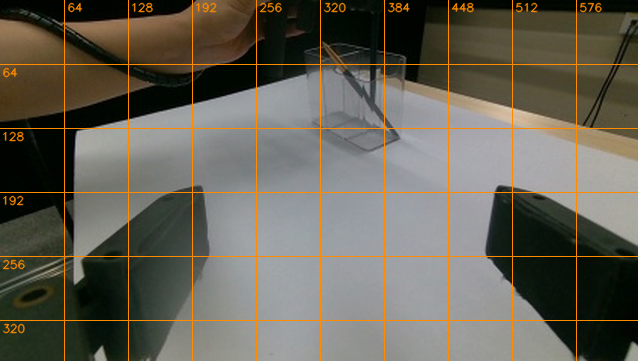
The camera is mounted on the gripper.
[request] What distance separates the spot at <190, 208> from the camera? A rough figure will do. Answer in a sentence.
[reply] It's 8 centimetres away.
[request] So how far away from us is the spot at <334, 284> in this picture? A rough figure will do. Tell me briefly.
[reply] Around 23 centimetres.
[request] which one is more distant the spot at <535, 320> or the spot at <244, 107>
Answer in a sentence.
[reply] The spot at <244, 107> is more distant.
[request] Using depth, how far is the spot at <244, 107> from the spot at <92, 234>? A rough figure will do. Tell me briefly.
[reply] approx 32 centimetres
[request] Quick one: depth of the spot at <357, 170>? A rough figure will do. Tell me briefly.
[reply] Approximately 36 centimetres.
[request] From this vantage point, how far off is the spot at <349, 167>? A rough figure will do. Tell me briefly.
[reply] 37 centimetres, roughly.
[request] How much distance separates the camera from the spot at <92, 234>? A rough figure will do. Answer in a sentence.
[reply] The depth is 31 centimetres.
